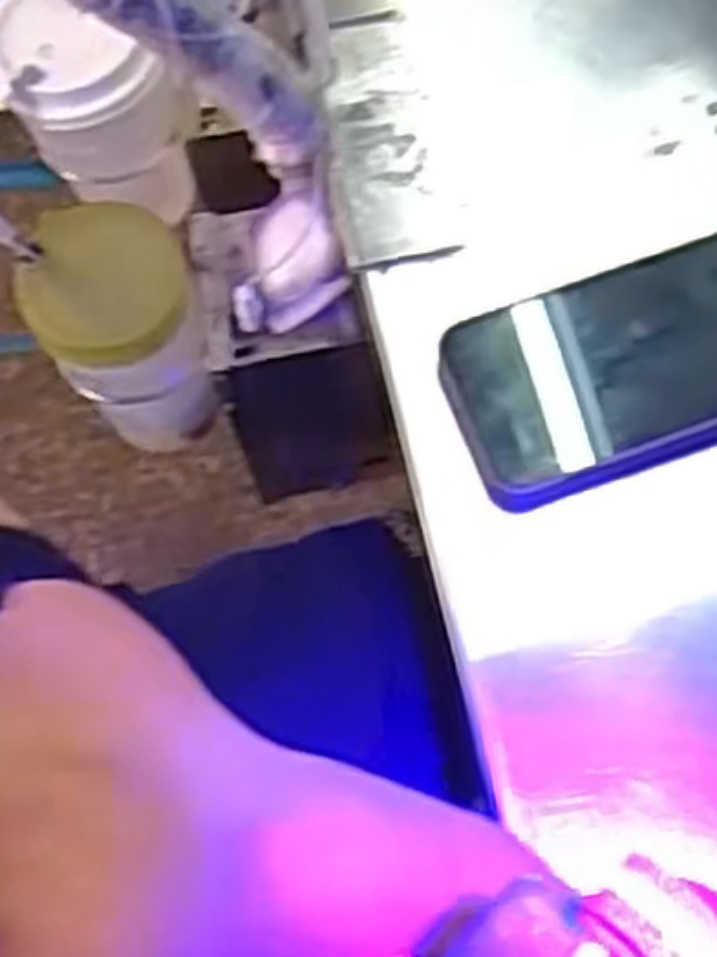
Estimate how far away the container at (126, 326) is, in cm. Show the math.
Edges: (129, 204), (130, 445)
Actual size: about 11.8 cm
Size in the image = sqrt((130 - 129)^2 + (445 - 204)^2) = 241 px
Focal length: about 1280 px
Depth = focal length * actual size / size in the image = 1280 * 11.8 / 241 = 62.7 cm
